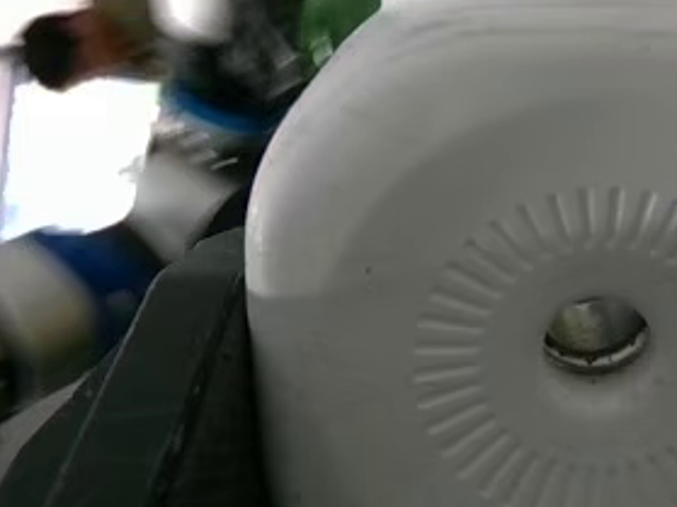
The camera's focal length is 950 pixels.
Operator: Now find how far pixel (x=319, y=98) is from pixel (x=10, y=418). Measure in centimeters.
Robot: 28.9cm
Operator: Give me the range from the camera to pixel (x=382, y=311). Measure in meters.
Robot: 0.074m
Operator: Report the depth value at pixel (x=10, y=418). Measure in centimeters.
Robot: 33.5cm
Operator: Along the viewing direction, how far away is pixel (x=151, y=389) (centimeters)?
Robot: 7.1cm
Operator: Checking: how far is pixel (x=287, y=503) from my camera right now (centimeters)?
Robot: 8.3cm
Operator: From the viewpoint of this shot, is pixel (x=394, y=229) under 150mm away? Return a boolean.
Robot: true
